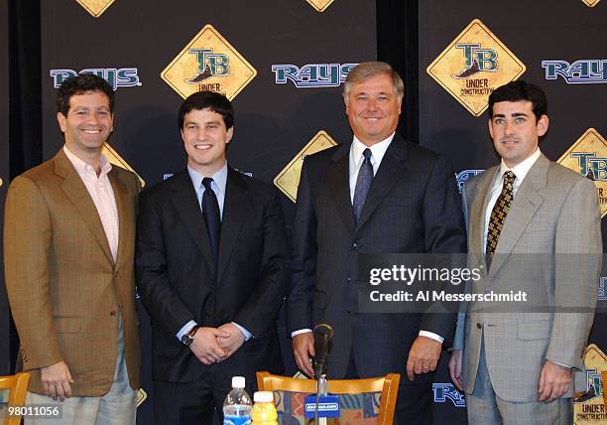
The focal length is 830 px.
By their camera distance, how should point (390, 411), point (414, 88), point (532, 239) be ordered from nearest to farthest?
point (390, 411) → point (532, 239) → point (414, 88)

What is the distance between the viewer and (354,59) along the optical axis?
13.6ft

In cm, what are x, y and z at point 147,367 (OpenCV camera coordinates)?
(-77, 77, 411)

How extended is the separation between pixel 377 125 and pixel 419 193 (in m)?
0.33

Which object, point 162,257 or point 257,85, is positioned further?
point 257,85

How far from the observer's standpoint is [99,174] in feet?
11.2

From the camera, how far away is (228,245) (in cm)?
339

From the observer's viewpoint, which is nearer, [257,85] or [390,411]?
[390,411]

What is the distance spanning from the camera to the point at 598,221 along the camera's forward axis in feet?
10.3

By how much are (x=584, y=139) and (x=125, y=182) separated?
2229mm

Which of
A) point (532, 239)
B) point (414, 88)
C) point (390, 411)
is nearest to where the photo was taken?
point (390, 411)

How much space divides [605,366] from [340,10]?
2194 millimetres

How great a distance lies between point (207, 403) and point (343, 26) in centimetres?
197

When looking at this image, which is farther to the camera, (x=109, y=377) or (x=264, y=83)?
(x=264, y=83)

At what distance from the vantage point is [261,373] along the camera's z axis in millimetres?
2559

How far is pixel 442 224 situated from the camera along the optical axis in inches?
129

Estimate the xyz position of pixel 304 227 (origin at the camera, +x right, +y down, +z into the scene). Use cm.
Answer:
(1, 6, 344)

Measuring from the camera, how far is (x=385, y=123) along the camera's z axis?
11.2ft

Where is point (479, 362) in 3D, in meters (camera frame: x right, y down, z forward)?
(0.68, 0.58, 3.20)

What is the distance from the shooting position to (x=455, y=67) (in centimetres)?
412

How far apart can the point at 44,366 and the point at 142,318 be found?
3.34 feet

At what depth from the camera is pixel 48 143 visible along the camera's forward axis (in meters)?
4.14

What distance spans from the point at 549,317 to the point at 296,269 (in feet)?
3.36
